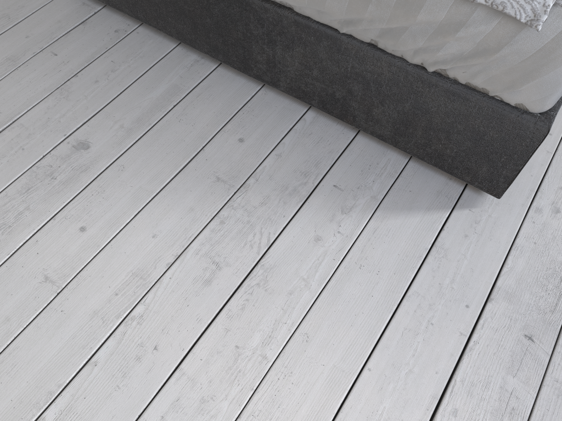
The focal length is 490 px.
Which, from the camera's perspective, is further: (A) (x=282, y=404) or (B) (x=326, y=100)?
(B) (x=326, y=100)

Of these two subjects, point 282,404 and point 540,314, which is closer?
point 282,404

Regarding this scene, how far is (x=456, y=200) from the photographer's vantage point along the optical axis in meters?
1.34

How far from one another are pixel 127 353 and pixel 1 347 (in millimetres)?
284

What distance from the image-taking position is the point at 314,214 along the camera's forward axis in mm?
1309

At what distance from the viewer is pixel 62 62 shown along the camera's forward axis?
62.8 inches

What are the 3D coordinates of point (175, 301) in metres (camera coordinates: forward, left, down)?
(1.17, 0.25, 0.22)

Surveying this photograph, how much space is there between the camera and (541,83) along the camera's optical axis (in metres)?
1.02

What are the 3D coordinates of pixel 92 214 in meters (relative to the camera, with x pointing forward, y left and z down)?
(1.29, 0.50, 0.02)

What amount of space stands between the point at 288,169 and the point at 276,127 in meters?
0.16

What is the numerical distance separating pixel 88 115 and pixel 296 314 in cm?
88

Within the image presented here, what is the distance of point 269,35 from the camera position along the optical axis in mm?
1350

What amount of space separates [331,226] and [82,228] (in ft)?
2.14

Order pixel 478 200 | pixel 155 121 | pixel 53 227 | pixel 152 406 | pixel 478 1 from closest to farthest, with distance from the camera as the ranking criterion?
pixel 478 1 < pixel 152 406 < pixel 53 227 < pixel 478 200 < pixel 155 121

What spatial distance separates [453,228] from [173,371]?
0.79 m

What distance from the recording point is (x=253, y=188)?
135cm

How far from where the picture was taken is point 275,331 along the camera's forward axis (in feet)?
3.72

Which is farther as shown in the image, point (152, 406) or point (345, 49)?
point (345, 49)

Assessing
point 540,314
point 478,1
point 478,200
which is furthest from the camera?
point 478,200

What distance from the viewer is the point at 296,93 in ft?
4.80

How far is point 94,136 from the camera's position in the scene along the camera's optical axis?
4.71ft

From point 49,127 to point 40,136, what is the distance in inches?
1.6

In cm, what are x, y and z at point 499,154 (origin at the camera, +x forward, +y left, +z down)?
(119, -54, -13)
